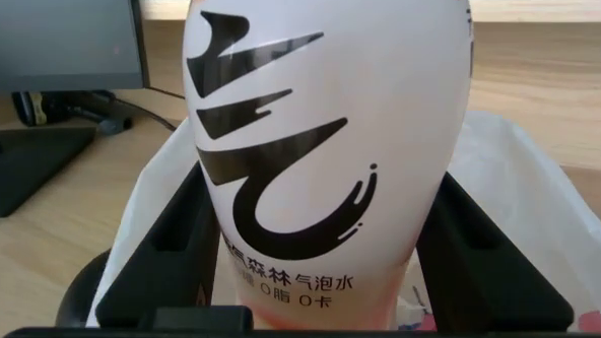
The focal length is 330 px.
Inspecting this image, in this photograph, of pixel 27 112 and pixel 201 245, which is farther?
pixel 27 112

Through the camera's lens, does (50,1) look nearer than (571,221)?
No

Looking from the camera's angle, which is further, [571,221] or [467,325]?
[571,221]

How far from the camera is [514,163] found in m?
0.16

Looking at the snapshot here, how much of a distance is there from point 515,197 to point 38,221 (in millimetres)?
374

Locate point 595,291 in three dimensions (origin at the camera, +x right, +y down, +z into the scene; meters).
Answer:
(0.136, 0.057, 0.160)

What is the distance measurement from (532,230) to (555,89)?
8.89 inches

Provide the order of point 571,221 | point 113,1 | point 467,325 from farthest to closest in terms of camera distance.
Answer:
point 113,1, point 571,221, point 467,325

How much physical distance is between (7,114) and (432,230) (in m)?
0.62

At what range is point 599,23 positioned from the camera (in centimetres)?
28.7

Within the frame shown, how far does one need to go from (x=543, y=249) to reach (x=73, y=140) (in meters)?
0.48

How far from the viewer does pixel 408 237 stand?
87mm

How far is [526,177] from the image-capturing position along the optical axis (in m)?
0.16

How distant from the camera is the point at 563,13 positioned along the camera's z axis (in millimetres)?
217

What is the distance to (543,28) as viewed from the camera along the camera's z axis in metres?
0.30

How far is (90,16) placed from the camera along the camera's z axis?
28.7 centimetres

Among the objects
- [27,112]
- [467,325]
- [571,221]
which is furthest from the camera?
[27,112]

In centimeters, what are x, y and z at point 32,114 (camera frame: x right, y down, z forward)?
(-37.7, -7.7, 45.8)

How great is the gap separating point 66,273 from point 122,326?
241mm

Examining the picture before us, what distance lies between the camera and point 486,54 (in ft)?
1.05

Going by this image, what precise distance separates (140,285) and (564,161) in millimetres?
421

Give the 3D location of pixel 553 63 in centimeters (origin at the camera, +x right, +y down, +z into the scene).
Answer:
(23.2, -9.7, 31.1)

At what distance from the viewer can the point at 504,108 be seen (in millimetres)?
343
